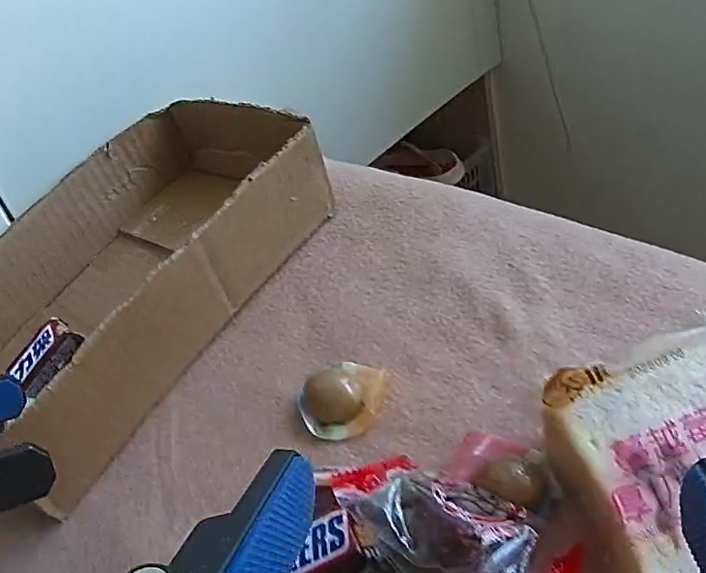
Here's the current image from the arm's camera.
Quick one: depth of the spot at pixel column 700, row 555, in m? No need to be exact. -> It's about 0.09 m away.
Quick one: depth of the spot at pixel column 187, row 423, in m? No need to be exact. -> It's about 0.28 m away.
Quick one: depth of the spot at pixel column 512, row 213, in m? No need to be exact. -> It's about 0.33 m away.
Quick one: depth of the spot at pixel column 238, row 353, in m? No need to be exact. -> It's about 0.31 m away.
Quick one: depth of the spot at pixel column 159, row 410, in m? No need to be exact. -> It's about 0.30 m away.
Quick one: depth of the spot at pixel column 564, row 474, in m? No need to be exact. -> It's about 0.20 m away.
